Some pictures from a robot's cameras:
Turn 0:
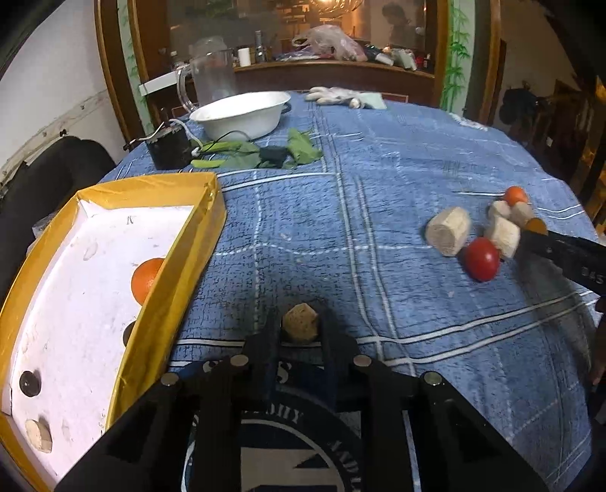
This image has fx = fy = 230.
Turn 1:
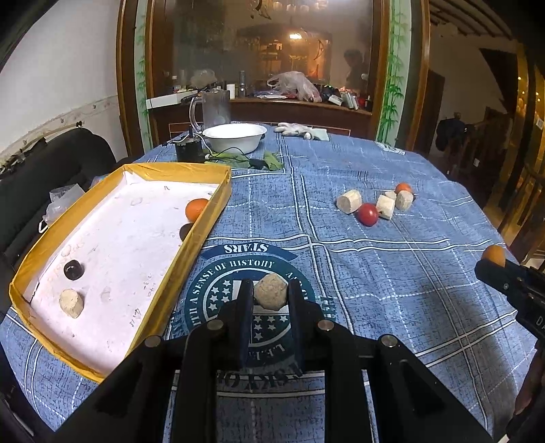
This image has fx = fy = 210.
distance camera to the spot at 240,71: 876 millimetres
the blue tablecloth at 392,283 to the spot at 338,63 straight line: 1145 millimetres
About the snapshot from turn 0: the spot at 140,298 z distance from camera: 119 millimetres
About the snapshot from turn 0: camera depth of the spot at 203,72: 297 millimetres
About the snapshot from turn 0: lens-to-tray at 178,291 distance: 124 millimetres
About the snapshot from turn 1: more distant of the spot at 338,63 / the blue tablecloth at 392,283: The spot at 338,63
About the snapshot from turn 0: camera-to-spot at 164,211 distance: 198 millimetres
